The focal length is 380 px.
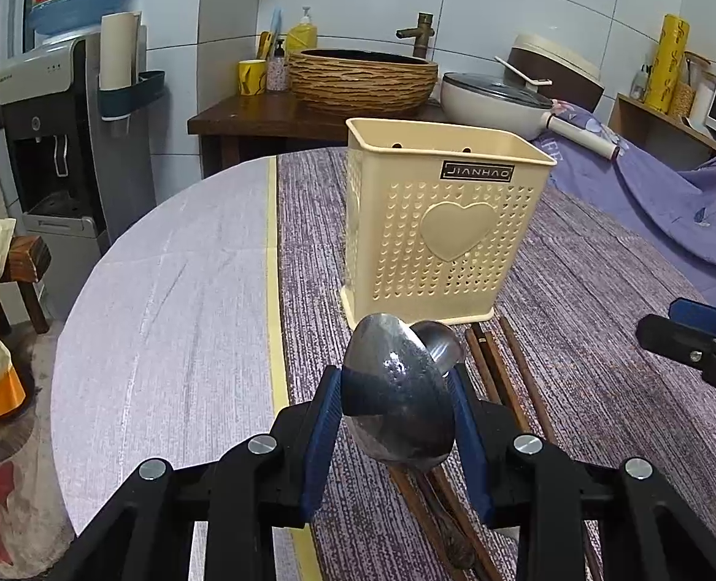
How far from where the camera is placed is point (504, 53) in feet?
3.210

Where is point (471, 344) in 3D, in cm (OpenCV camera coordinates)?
(9.2, 4.5, 29.7)

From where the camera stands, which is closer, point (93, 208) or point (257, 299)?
point (257, 299)

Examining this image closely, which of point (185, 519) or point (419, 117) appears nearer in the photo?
point (185, 519)

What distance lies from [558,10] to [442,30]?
411 millimetres

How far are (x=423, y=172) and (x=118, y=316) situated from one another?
0.926 ft

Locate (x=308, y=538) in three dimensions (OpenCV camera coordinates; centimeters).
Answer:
(-3.1, 13.8, 17.6)

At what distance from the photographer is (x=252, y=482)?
0.218 ft

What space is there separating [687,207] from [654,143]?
603 mm

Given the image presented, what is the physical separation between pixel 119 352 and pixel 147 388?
5.0cm

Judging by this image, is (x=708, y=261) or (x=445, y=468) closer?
(x=445, y=468)

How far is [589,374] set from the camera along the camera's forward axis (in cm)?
27.6

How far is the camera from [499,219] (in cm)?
25.2

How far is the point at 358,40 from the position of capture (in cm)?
100.8

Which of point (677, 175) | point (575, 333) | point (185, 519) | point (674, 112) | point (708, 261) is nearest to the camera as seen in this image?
point (185, 519)

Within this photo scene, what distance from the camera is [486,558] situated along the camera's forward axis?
0.165 meters

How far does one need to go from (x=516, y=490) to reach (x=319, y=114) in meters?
0.896

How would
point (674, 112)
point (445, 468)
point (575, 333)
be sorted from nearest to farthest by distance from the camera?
point (445, 468), point (575, 333), point (674, 112)

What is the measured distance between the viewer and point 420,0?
35.55 inches

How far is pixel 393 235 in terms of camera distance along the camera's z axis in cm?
24.4

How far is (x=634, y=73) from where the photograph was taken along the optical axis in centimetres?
91.3

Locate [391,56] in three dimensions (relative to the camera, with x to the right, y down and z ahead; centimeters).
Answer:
(8.1, -68.0, 93.9)

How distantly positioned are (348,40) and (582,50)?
797 millimetres
